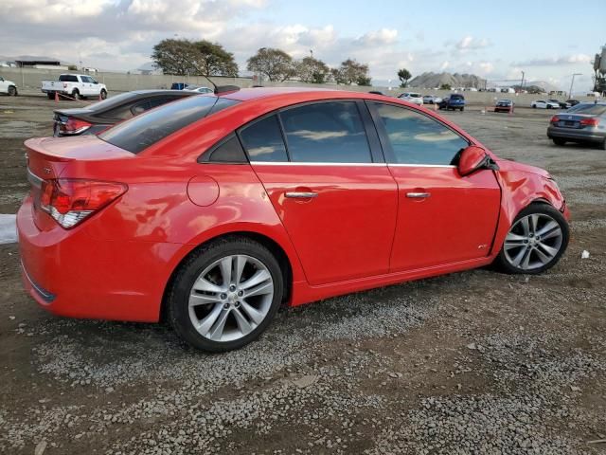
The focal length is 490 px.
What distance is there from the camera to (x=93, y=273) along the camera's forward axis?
103 inches

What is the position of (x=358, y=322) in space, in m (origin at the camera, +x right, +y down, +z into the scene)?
(0.40, 0.68, 3.51)

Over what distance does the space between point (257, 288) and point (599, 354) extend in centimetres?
227

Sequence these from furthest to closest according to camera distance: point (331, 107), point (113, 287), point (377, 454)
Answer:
point (331, 107) > point (113, 287) > point (377, 454)

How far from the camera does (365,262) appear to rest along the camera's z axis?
3426mm

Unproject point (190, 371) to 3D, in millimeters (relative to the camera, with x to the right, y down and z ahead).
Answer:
(-652, 834, 2852)

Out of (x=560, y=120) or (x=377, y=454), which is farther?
(x=560, y=120)

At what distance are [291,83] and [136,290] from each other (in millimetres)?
65103

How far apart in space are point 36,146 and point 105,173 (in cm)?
80

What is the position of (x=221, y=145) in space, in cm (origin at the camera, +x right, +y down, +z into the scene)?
(-49, -49, 294)

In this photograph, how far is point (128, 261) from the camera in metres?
2.65

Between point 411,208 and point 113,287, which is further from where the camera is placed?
point 411,208

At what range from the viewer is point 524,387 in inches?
111

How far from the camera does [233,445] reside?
2.29 meters

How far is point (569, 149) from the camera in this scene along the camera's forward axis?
1506 centimetres

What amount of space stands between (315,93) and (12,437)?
8.62ft

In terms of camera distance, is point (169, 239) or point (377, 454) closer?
point (377, 454)

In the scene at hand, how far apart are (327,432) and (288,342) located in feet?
2.90

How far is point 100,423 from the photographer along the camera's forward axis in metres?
2.40

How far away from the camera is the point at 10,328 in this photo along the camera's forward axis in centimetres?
324

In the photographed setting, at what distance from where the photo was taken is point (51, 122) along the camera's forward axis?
1686cm

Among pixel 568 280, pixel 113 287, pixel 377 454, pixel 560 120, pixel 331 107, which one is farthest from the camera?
pixel 560 120

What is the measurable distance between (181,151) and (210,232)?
519 mm
